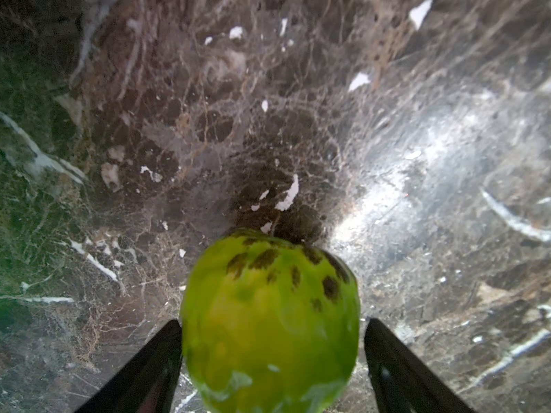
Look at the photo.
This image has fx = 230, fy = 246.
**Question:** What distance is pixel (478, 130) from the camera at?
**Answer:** Close to 3.9 inches.

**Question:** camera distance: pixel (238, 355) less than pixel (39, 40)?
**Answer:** Yes

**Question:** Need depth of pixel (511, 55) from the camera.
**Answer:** 3.4 inches, roughly.

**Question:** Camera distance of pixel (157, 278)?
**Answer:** It's roughly 6.4 inches from the lens.

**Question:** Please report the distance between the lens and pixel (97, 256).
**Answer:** I'd say 6.3 inches.

